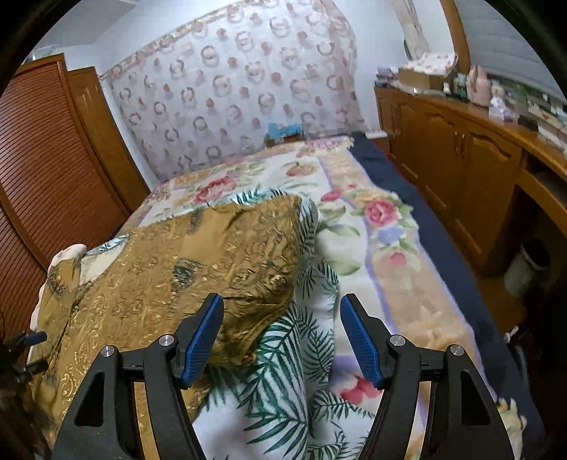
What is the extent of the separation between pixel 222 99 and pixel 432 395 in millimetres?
2060

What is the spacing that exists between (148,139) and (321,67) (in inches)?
68.81

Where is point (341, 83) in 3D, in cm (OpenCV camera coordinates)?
(47.2, -131.9, 144.0)

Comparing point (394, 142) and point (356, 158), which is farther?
point (394, 142)

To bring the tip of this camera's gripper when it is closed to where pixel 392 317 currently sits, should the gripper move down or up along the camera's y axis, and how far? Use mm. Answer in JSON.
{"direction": "down", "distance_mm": 114}

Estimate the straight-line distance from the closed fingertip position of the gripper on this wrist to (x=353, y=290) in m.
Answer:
0.363

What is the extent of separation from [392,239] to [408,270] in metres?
0.108

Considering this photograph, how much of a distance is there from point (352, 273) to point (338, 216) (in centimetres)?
22.0

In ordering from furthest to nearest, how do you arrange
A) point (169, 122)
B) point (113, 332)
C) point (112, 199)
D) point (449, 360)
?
point (169, 122)
point (112, 199)
point (113, 332)
point (449, 360)

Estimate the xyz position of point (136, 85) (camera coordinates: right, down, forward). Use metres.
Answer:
(-1.392, -1.475, 1.307)

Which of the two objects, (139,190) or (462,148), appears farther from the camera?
(139,190)

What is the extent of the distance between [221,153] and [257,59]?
3.112 ft

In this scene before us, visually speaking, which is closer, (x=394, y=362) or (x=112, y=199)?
(x=394, y=362)

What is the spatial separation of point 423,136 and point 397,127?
0.388 metres

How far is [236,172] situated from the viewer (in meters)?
1.135

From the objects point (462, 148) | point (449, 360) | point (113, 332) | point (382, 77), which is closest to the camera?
point (449, 360)

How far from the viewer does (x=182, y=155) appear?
1.869m

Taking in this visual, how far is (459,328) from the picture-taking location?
0.980ft

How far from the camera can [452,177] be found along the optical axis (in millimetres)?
885

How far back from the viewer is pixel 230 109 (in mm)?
1623

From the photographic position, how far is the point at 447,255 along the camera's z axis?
43.1 centimetres

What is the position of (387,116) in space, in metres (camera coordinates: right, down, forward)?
(0.855, -1.032, 1.456)

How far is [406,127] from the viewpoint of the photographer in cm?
121.5

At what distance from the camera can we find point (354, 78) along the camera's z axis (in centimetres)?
141.6

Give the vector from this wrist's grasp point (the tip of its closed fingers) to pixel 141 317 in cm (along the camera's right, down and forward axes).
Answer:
(-14.7, 4.2, 5.1)

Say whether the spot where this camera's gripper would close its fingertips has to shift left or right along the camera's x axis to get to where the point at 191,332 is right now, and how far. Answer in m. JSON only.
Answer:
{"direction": "left", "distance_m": 0.039}

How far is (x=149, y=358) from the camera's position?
0.062 m
